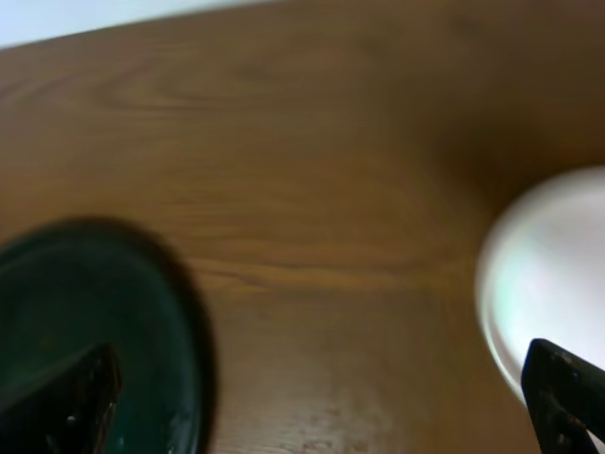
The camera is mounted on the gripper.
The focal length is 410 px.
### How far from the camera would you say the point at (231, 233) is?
0.403 m

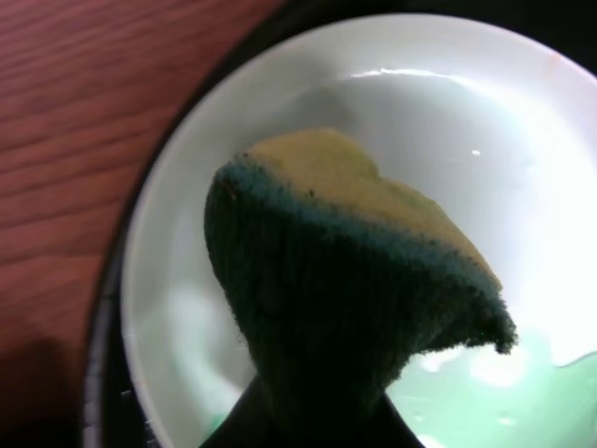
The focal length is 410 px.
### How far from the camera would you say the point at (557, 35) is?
0.149 m

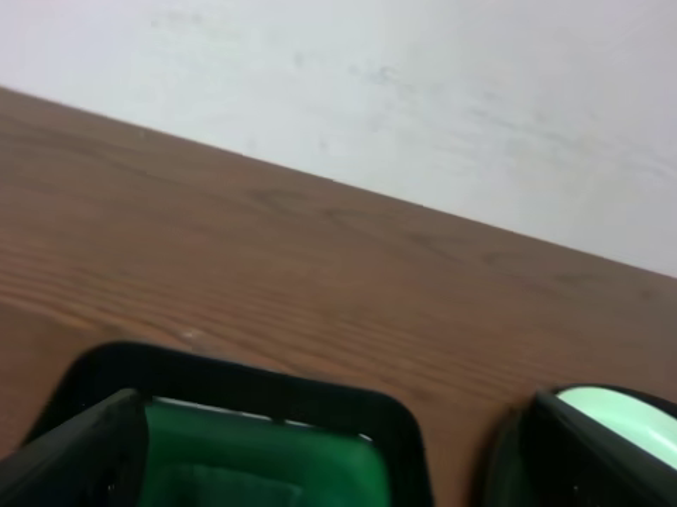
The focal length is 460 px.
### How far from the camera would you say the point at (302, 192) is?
0.562 m

